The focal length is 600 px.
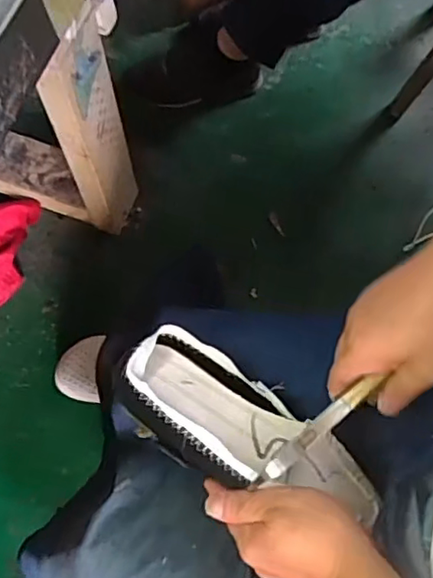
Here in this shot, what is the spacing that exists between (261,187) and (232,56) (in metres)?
0.23

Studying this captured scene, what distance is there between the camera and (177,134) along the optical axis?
3.950 ft

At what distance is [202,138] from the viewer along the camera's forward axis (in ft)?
3.97

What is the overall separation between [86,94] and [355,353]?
56.7 centimetres

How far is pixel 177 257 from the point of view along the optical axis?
1.13 metres

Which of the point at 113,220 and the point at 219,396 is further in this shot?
the point at 113,220

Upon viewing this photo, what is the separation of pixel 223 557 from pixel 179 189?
0.81m

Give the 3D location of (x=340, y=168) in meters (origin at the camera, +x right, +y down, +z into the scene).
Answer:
(0.249, -0.234, 1.211)

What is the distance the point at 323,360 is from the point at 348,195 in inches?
29.63

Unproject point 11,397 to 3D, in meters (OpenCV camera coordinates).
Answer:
(-0.346, 0.191, 1.028)

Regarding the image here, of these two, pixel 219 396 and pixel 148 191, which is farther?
pixel 148 191

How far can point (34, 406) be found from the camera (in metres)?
1.02

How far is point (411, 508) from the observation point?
0.41m

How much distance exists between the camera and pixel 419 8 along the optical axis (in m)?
1.31

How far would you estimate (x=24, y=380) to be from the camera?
3.409 ft

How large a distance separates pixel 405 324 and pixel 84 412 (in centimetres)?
74.3

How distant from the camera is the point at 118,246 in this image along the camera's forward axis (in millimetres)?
1121

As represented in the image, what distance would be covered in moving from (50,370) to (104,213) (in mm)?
288

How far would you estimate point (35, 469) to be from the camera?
0.97 m

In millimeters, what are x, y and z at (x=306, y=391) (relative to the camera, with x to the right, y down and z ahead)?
(73, 84, 469)
